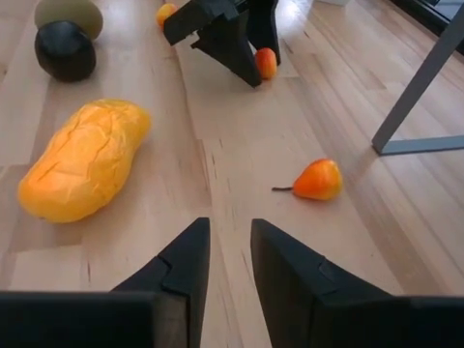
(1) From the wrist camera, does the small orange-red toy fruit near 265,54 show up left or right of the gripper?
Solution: right
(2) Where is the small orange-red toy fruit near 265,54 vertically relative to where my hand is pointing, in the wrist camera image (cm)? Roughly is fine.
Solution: 6 up
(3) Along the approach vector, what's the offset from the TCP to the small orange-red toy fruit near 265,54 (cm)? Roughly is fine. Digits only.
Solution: 27
